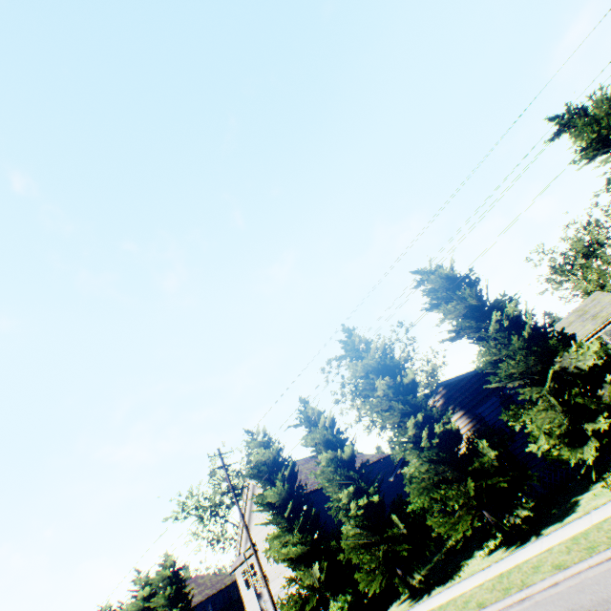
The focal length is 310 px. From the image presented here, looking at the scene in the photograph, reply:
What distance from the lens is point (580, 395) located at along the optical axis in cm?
1091

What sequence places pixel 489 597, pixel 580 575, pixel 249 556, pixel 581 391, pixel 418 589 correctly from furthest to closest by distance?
pixel 249 556 > pixel 418 589 > pixel 581 391 > pixel 489 597 > pixel 580 575

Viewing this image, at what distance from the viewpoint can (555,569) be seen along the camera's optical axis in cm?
807

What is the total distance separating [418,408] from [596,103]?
13984 mm

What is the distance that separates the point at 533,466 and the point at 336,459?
9594mm

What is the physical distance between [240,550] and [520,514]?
89.1 feet

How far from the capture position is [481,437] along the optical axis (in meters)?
14.2

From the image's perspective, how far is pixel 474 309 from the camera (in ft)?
44.7

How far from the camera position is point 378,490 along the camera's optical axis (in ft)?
54.4

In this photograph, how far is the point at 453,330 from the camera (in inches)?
582

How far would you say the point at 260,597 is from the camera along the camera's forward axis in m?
26.4

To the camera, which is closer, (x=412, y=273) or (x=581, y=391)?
(x=581, y=391)

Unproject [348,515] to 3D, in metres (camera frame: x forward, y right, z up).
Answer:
(15.77, 2.24, -10.82)

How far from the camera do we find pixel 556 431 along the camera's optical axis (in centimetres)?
1060

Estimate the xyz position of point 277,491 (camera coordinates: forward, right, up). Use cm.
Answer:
(1917, -177, -1165)

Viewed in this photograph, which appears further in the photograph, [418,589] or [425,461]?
[418,589]

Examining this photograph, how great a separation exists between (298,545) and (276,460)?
4925 millimetres

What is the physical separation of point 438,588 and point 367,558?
307 cm

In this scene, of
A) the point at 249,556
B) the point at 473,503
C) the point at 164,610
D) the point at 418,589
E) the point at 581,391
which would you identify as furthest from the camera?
the point at 249,556

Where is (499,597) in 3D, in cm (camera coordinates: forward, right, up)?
(870, 553, -831)

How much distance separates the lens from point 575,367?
11.1m

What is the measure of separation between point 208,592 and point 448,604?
63597 millimetres

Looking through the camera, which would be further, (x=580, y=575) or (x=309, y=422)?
(x=309, y=422)
